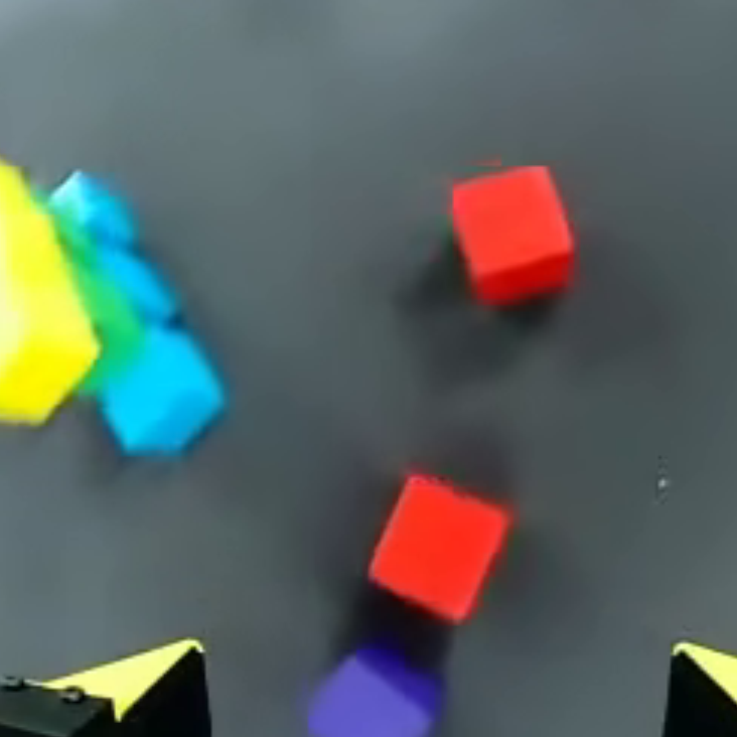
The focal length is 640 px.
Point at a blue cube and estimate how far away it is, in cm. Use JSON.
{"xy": [167, 394], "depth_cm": 19.4}
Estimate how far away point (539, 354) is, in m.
0.20
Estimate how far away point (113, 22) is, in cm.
26.1
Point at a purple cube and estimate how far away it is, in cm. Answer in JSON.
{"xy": [376, 711], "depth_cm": 17.1}
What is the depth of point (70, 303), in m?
0.16
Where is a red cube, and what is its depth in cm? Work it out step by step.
Pixel: (508, 212)
Edges: (463, 249), (565, 220)
Size in pixels = sqrt((565 - 463)^2 + (249 - 220)^2) = 106 px
Physical size: about 3.1 cm
Depth = focal length * physical size / size in pixels = 640 * 3.1 / 106 = 18.7 cm
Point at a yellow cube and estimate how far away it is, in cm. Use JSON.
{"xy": [19, 339], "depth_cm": 13.8}
